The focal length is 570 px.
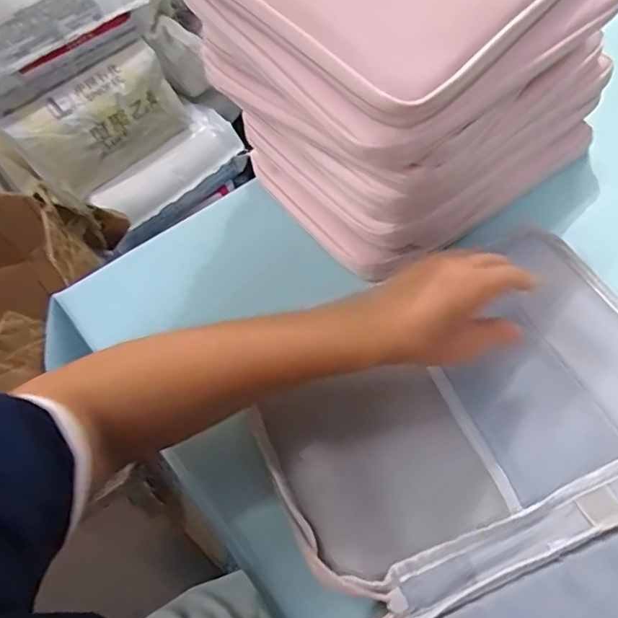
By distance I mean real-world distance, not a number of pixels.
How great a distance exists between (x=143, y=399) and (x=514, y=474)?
0.247 m

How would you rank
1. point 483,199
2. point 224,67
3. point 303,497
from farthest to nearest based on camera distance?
point 483,199, point 224,67, point 303,497

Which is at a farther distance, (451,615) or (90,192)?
(90,192)

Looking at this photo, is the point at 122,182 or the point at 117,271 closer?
the point at 117,271

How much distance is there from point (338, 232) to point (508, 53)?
257 millimetres

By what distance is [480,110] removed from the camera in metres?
0.388

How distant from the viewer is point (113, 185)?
1.145 metres

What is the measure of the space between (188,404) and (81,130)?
2.793 feet

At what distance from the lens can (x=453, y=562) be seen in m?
0.359

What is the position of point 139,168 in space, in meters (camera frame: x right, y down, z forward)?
(-0.349, -0.292, 1.201)

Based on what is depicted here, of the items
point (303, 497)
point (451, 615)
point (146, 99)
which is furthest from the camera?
point (146, 99)

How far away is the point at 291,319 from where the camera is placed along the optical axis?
366 millimetres

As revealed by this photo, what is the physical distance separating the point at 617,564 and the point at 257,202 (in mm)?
412

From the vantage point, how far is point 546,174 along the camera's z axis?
55.7cm

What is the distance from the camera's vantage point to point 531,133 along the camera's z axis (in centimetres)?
49.8

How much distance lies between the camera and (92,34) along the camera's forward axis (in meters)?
0.977

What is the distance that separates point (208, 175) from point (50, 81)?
347 millimetres

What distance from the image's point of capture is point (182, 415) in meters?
0.369

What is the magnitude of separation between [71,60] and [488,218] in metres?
0.793

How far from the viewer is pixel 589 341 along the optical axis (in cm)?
43.5

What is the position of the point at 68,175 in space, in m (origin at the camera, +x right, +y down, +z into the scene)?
(-0.445, -0.249, 1.086)

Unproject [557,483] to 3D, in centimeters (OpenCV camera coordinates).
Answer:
(16.7, 11.7, 37.9)
